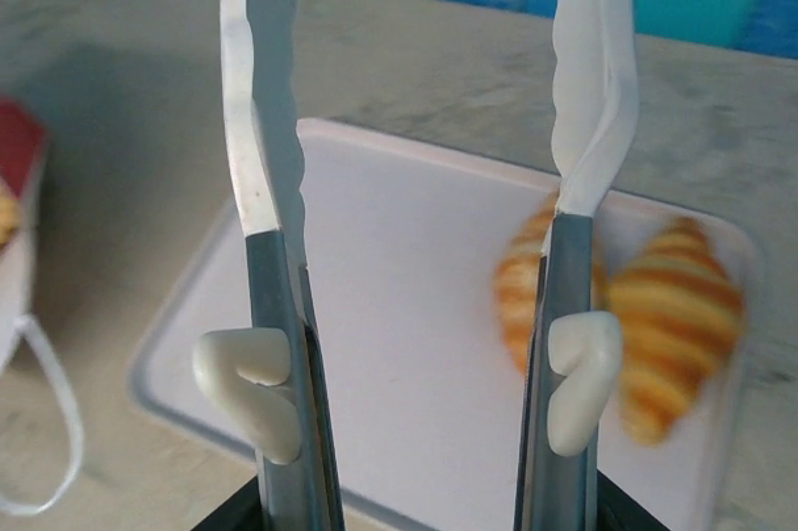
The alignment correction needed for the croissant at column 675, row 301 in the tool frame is 14 centimeters to the right and 6 centimeters down.
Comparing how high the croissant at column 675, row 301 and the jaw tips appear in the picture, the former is higher.
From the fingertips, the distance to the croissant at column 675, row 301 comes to 25 centimeters.
